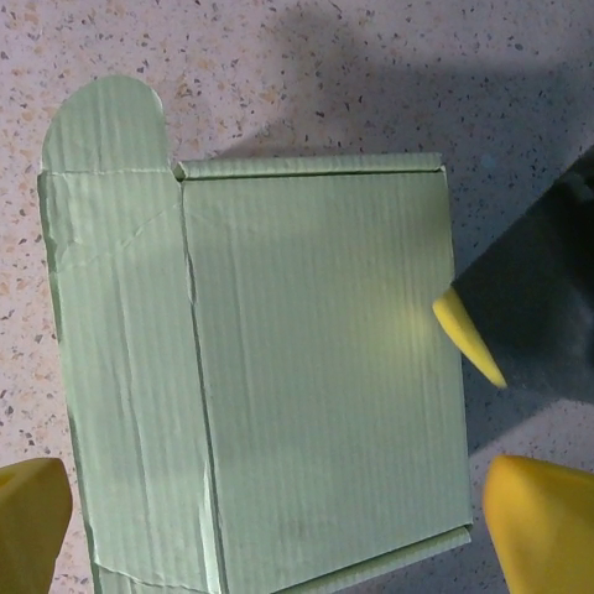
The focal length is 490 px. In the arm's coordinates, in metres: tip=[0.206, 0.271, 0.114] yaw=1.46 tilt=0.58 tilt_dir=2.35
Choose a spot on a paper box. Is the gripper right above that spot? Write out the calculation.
Paper box: at (260, 364)
Where the gripper would land: (197, 410)
Error right in the picture ≈ 0.022 m
Error up in the picture ≈ 0.013 m
Picture right, in the arm's axes = (cos(yaw), sin(yaw)) = (cos(1.46), sin(1.46)) = (0.111, 0.994)
Picture up, in the arm's axes = (-sin(yaw), cos(yaw)) = (-0.994, 0.111)
Move = error right × picture right + error up × picture up = 0.022 × (0.111, 0.994) + 0.013 × (-0.994, 0.111) = (-0.010, 0.023) m
New position = tip + move = (0.206, 0.271) + (-0.010, 0.023) = (0.196, 0.294) m
Length of the move = √((-0.010)² + 0.023²) = 0.025 m
Lined up (within 0.02 m)? 0.025 ≥ 0.02, so no
